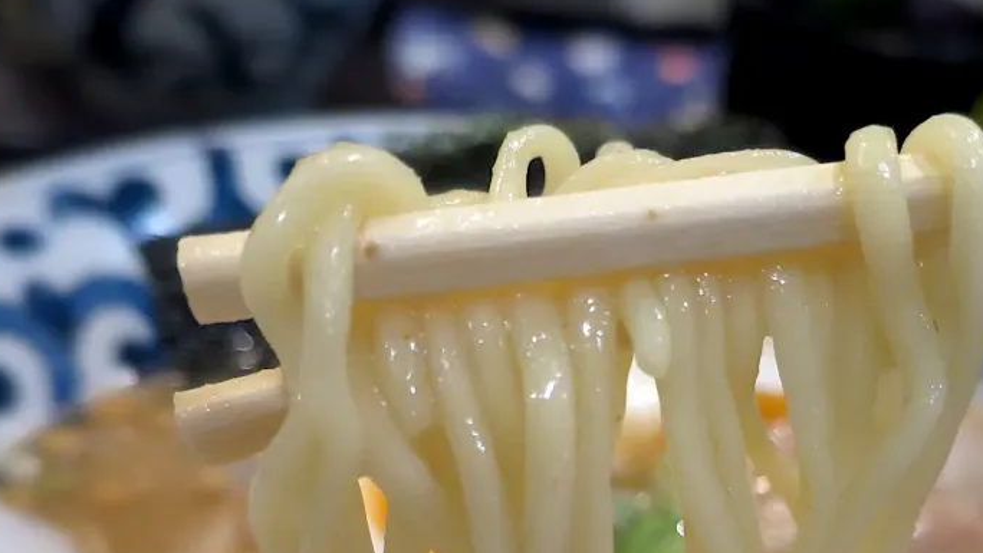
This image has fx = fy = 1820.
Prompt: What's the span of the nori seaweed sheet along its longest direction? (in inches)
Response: approximately 4.4 inches

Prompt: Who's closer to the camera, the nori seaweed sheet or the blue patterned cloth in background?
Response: the nori seaweed sheet

